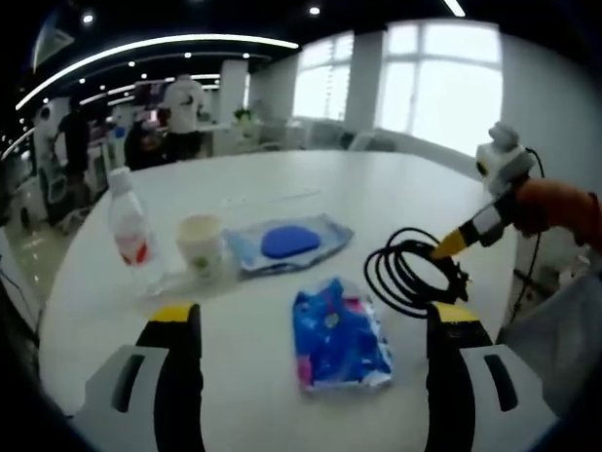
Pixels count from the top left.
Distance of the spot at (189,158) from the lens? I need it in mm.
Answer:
2179 mm or so.
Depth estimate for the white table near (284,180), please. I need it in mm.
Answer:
Maybe 678 mm.
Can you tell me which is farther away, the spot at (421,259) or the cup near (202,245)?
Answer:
The more distant is the spot at (421,259).
